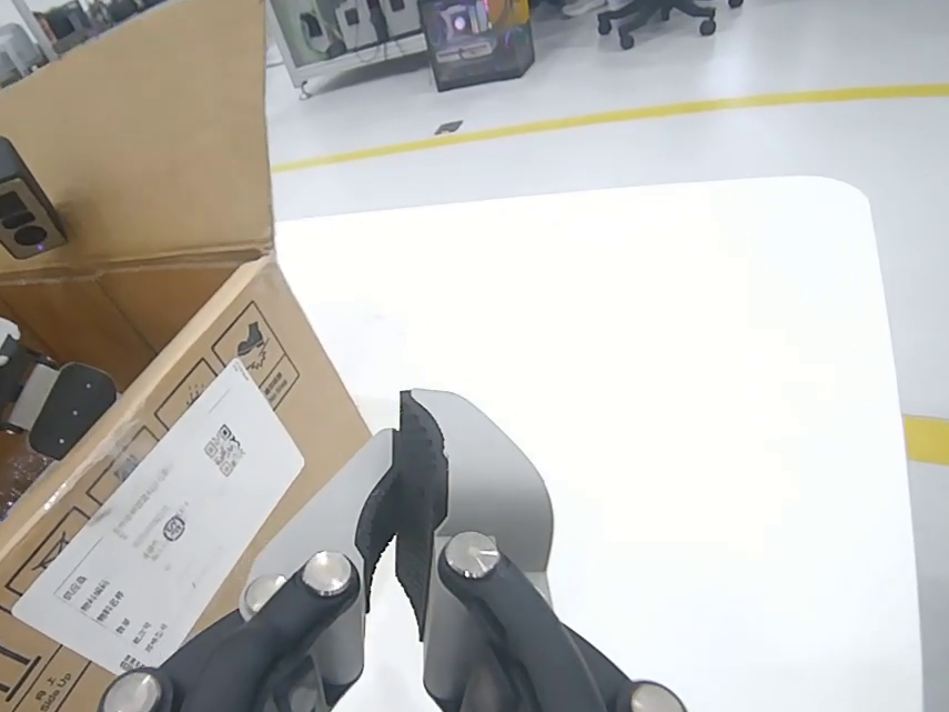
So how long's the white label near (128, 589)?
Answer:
The object referred to as the white label near (128, 589) is roughly 11.9 centimetres long.
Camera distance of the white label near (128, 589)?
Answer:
The camera's distance to the white label near (128, 589) comes out to 20.5 centimetres.
